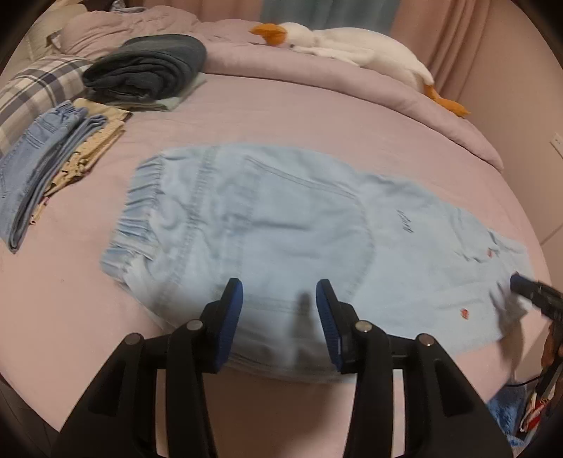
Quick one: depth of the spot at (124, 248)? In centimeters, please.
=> around 12.3 centimeters
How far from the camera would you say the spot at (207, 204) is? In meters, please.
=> around 0.150 meters
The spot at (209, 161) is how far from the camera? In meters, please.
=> around 0.161 meters
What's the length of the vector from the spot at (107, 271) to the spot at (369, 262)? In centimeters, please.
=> around 20.3 centimeters
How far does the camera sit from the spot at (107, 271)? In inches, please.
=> around 4.6 inches
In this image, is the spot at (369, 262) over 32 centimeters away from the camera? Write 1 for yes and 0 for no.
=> 0
